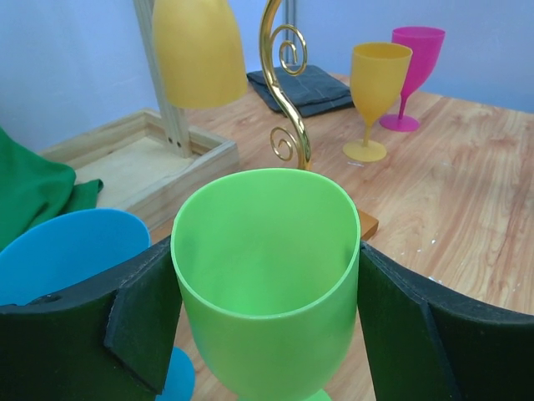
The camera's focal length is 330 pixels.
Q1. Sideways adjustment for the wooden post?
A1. 16.2cm to the left

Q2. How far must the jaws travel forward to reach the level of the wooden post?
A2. 35.0cm

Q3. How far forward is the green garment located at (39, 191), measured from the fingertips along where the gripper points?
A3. 19.3cm

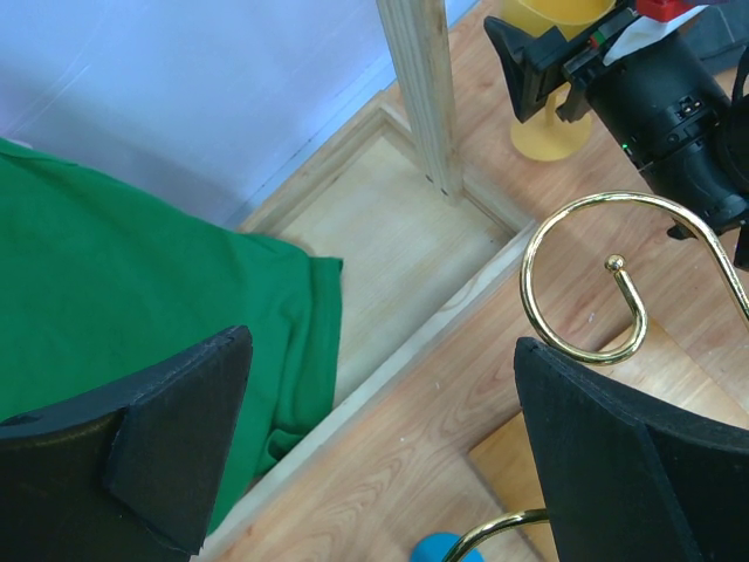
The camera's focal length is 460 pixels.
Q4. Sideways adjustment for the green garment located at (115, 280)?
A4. 19.4cm to the left

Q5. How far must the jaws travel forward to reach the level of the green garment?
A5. 12.6cm

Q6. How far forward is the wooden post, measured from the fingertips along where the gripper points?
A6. 20.0cm

